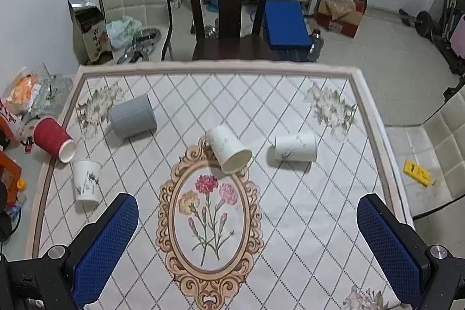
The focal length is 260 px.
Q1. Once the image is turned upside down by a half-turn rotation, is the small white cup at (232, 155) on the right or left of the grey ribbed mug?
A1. Left.

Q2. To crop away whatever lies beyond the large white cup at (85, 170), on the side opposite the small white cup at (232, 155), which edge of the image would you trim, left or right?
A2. Left.

